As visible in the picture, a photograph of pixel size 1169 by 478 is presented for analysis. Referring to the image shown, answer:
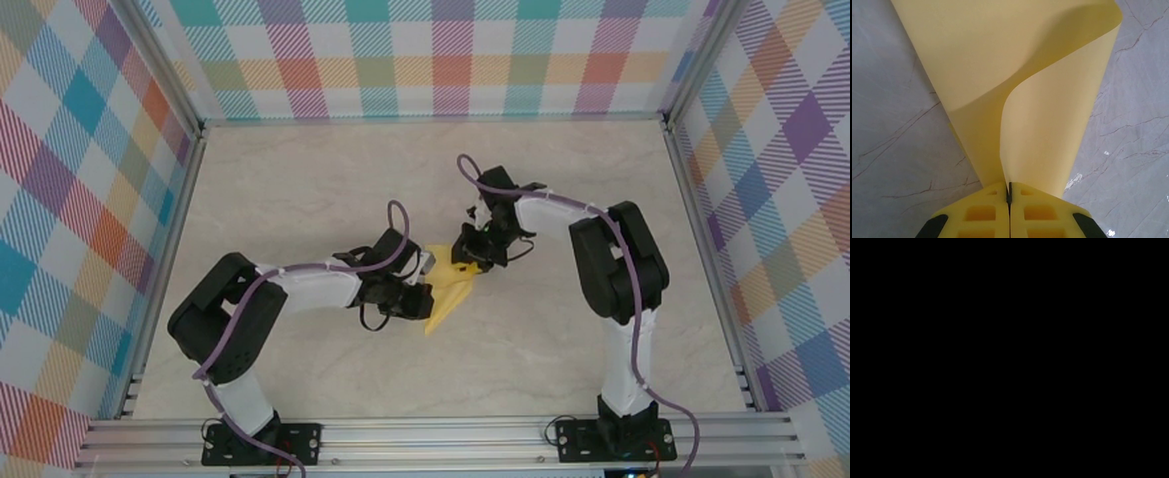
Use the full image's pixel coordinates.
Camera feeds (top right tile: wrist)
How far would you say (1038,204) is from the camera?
69mm

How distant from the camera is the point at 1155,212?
173mm

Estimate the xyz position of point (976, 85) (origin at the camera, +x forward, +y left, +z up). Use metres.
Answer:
(0.084, 0.014, 0.015)

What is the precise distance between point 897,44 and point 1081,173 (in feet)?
0.380

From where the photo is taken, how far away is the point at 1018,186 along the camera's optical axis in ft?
0.270

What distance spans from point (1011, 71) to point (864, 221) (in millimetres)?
83

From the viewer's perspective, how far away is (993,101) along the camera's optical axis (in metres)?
0.089

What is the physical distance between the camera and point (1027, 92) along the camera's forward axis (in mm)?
96

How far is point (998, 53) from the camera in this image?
8.7 centimetres

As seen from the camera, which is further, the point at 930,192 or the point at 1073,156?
the point at 1073,156

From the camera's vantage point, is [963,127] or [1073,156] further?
[1073,156]

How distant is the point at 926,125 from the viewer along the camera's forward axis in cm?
7.4

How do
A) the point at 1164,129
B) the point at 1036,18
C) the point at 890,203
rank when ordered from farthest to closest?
the point at 1164,129 > the point at 1036,18 > the point at 890,203

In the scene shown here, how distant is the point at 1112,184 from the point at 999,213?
0.109m

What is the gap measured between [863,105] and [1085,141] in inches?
4.36

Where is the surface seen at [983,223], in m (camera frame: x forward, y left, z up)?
(0.057, 0.007, -0.031)

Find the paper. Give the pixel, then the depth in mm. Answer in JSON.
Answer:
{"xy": [1050, 99], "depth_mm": 101}

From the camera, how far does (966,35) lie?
0.263ft
